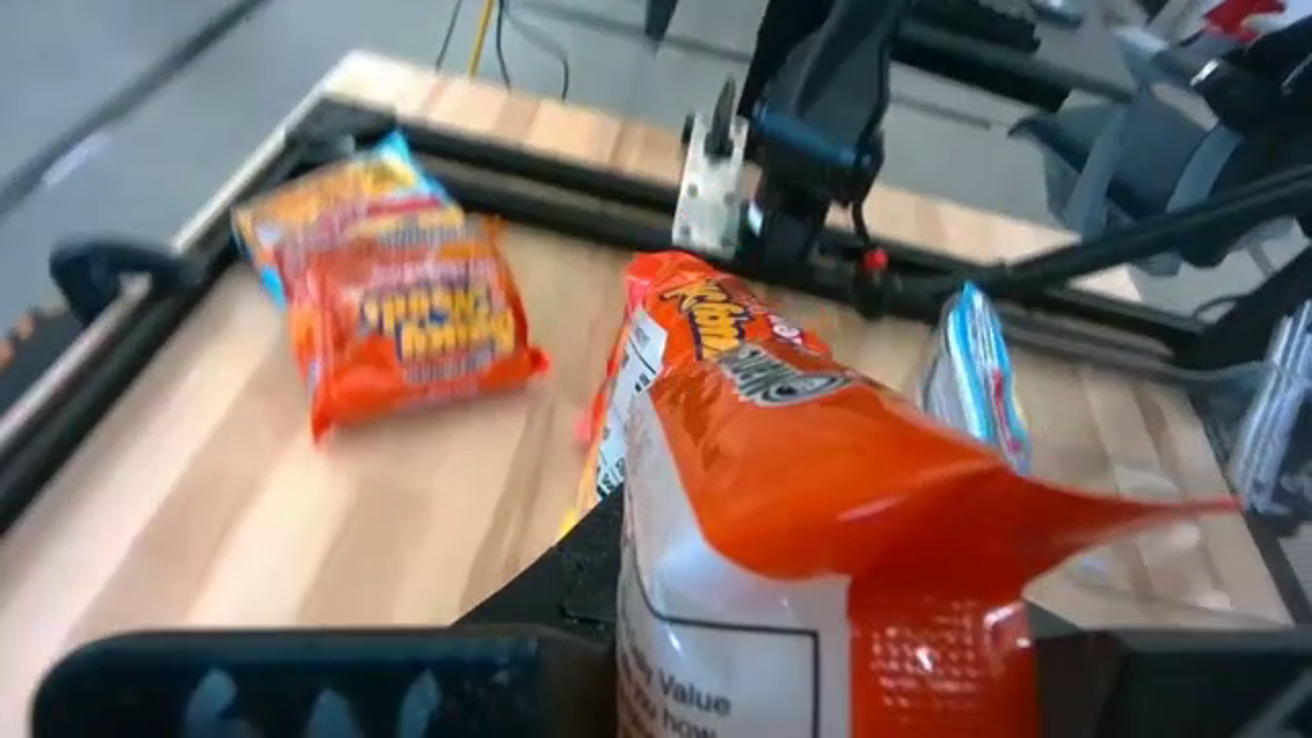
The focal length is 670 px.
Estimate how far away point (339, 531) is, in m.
0.341
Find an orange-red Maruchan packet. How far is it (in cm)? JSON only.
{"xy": [406, 320], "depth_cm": 38.2}
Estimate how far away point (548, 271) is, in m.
0.485
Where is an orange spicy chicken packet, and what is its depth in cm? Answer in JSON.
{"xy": [693, 314], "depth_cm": 11.7}
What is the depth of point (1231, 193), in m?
0.425
